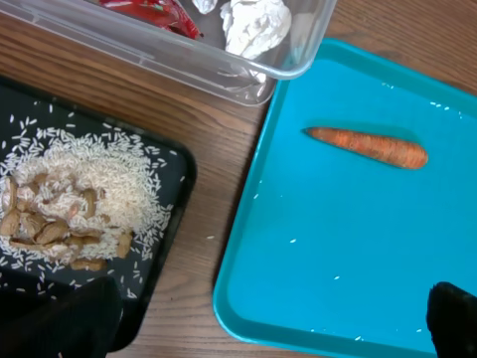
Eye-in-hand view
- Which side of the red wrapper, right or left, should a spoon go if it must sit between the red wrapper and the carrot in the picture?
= right
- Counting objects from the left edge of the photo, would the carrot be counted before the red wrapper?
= no
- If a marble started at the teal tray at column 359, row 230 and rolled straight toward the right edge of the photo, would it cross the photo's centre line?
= no
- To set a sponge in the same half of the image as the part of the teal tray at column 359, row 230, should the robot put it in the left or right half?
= right
